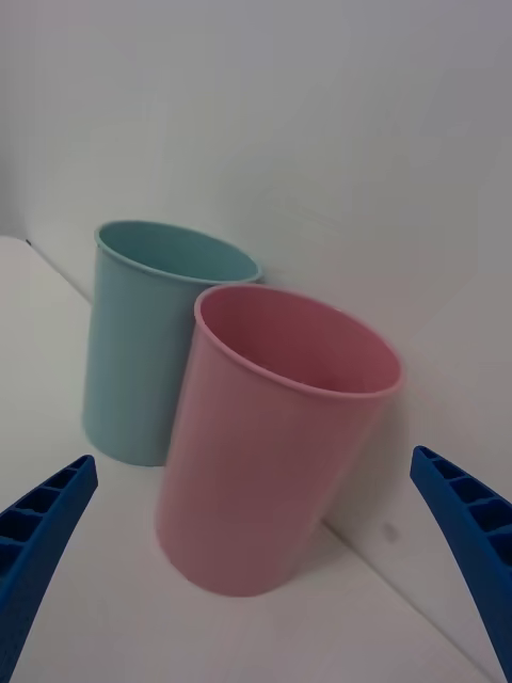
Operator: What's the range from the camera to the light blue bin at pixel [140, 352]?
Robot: About 38.5 centimetres.
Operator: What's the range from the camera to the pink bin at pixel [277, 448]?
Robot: About 27.9 centimetres.
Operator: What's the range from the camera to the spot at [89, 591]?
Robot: About 32.4 centimetres.
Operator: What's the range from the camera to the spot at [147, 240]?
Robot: About 46.8 centimetres.
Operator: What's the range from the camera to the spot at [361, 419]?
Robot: About 27.8 centimetres.
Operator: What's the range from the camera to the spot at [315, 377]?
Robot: About 40.0 centimetres.
